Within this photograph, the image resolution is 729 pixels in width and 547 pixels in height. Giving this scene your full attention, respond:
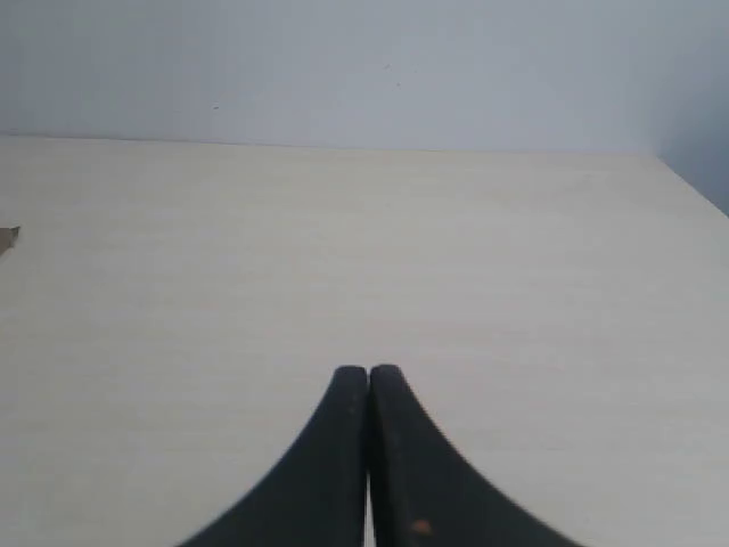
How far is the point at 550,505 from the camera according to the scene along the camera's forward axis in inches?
11.64

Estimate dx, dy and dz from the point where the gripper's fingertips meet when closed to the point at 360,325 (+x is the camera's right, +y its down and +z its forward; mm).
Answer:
(-3, 19, 282)

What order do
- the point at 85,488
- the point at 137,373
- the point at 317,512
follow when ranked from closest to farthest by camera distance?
the point at 317,512, the point at 85,488, the point at 137,373

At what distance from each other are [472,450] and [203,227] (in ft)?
0.98

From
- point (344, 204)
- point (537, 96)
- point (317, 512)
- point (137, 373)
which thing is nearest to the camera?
point (317, 512)

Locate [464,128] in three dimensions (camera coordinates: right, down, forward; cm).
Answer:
(12.0, -14.5, 66.3)

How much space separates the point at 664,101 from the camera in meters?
0.66

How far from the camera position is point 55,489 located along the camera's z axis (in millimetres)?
285

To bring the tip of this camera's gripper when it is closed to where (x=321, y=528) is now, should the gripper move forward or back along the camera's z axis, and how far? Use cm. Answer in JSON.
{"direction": "back", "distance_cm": 5.8}

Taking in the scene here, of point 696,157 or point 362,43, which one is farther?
point 696,157

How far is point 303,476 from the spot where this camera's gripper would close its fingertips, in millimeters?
46

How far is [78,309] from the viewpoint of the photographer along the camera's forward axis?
1.303ft

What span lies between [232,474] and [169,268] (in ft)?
0.65

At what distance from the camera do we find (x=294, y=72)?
61.4 cm

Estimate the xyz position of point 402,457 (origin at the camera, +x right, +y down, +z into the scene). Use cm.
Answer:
(0.6, 3.0, 8.1)

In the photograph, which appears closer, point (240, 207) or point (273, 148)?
point (240, 207)

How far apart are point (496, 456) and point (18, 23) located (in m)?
0.60

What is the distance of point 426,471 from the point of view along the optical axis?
0.08 metres

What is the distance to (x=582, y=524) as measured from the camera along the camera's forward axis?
0.29 m

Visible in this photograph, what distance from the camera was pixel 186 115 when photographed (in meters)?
0.64

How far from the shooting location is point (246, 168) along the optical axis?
0.60 m

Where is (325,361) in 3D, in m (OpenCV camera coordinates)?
(-0.025, 0.073, 0.370)

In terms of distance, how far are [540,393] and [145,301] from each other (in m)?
0.28

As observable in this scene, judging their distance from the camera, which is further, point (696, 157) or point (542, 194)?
point (696, 157)

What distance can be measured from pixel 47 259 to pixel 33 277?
2.4cm

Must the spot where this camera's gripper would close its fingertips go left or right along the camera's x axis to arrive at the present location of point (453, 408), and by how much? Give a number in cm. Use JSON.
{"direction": "right", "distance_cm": 5.4}
